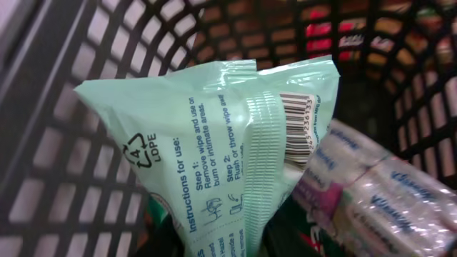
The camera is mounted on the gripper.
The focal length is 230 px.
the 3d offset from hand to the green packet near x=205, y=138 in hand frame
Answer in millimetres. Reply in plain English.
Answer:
Looks like 5 mm to the left, 42 mm up and 16 mm back.
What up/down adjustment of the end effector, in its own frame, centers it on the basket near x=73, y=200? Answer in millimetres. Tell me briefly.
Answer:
Go 57 mm down.
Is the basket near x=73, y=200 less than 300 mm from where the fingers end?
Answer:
yes
